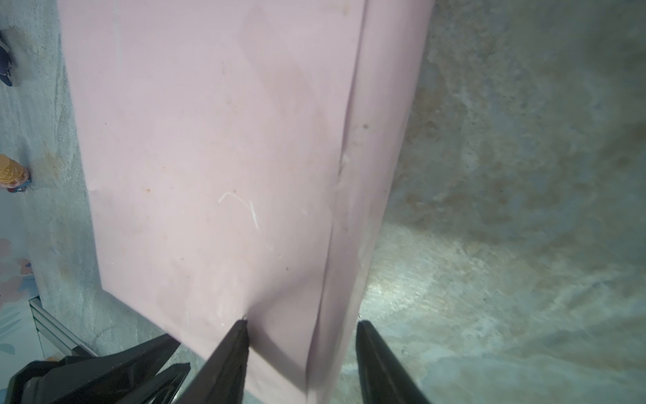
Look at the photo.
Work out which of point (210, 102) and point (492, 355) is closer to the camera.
point (210, 102)
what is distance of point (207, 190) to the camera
8.6cm
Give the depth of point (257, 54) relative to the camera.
6.5cm
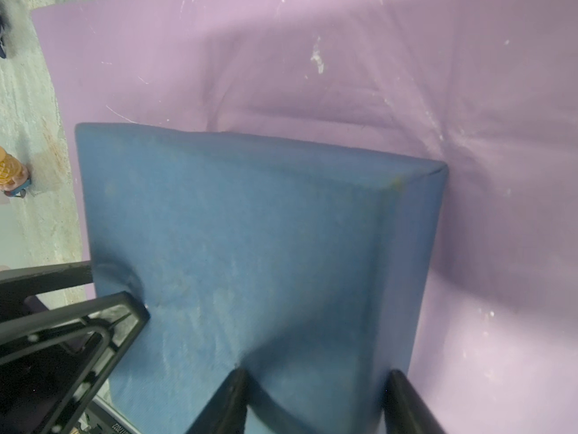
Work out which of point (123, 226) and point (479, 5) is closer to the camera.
point (479, 5)
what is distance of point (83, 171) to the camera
13.8cm
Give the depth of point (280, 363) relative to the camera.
8.7cm
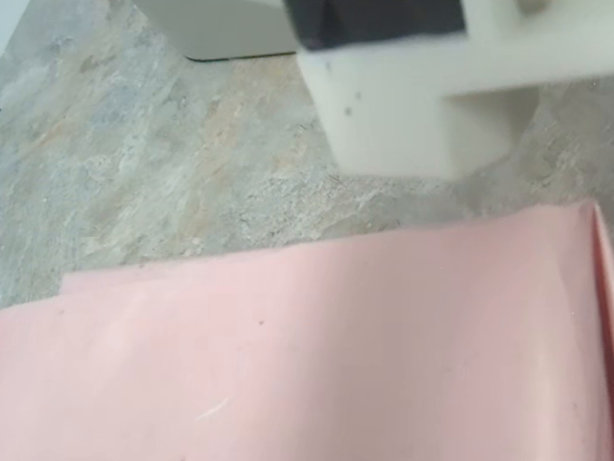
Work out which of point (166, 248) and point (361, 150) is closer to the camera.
point (361, 150)
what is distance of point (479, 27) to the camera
7.7cm
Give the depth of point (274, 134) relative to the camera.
28.5cm
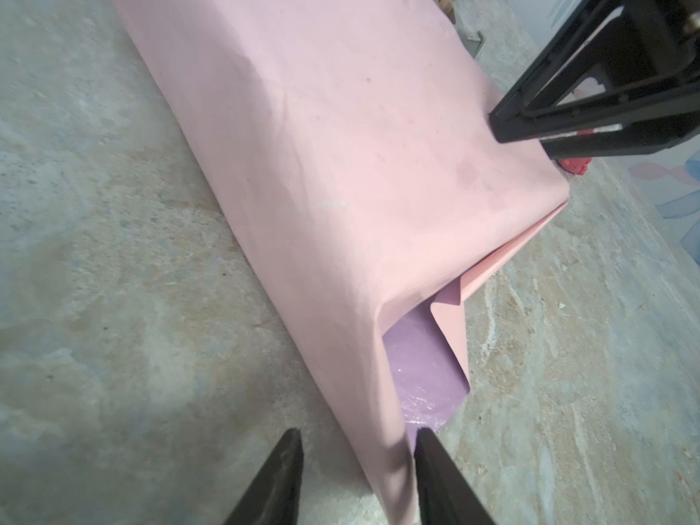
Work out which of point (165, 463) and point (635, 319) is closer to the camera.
point (165, 463)
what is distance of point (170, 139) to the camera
15.4cm
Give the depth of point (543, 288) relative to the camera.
23.9cm
